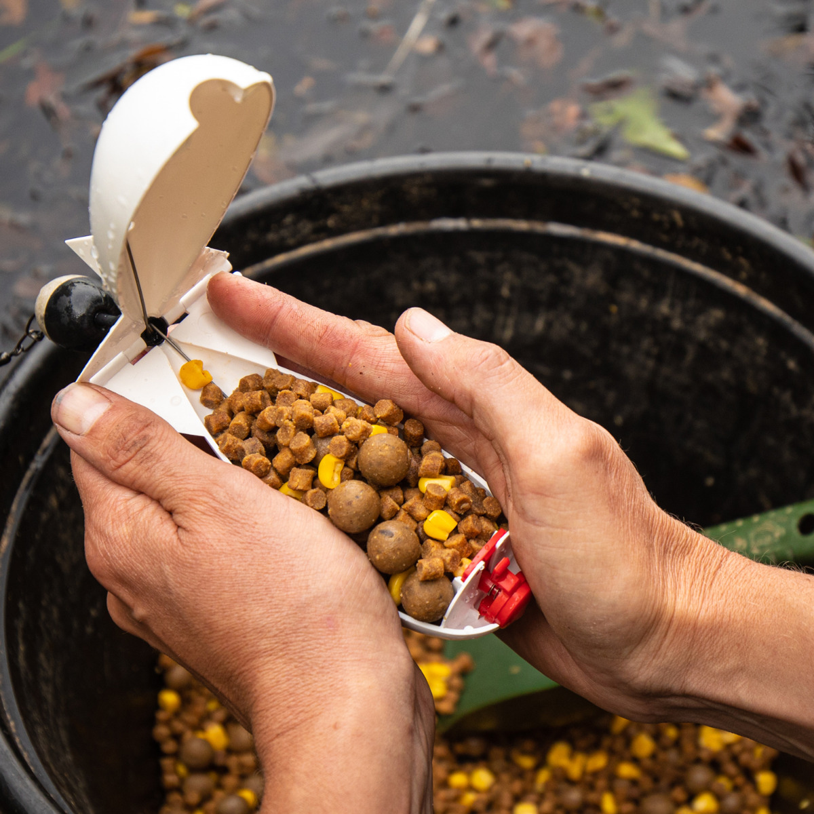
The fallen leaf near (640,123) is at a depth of 0.64 m.
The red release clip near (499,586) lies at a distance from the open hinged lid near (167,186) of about 0.16 m.
